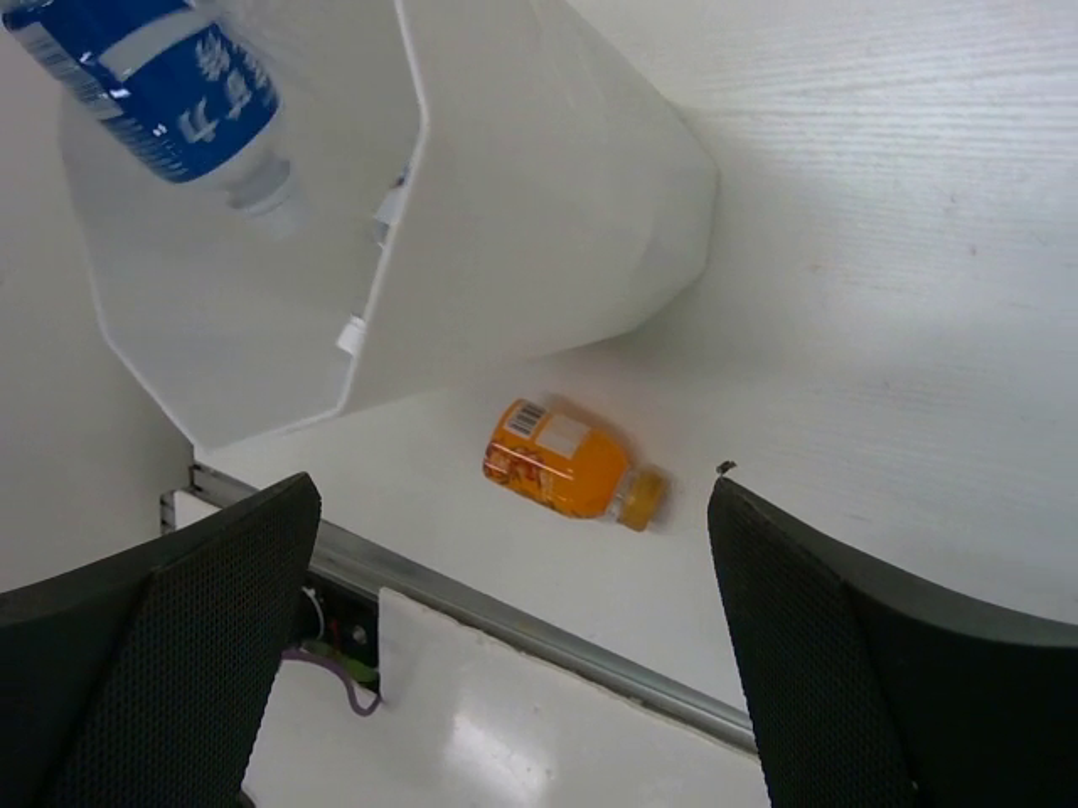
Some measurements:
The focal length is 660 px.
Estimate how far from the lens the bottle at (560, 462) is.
Close to 42.9 centimeters.
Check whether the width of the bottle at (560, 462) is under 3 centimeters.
No
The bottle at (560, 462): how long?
11.8 centimeters, roughly.
